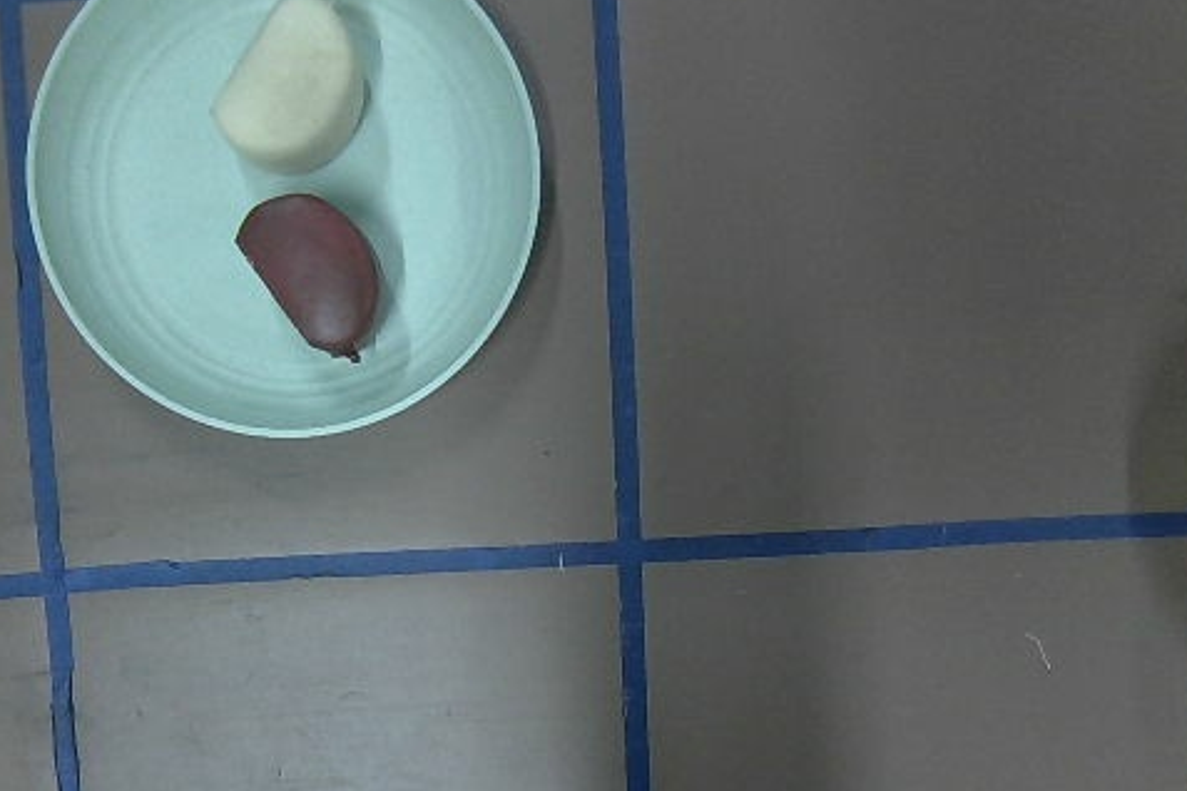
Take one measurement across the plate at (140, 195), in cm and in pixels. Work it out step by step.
Physical size ~ 19.9 cm
Opposite edges: (31, 197), (538, 197)
Size in the image = 538 - 31 = 507 px
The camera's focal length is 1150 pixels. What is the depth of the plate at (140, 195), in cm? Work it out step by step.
Depth = focal length * physical size / size in the image = 1150 * 19.9 / 507 = 45.1 cm
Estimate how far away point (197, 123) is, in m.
0.466
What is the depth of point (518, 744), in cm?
48.8
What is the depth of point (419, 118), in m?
0.465
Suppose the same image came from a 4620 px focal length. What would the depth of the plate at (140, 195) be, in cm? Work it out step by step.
Depth = focal length * physical size / size in the image = 4620 * 19.9 / 507 = 181.3 cm
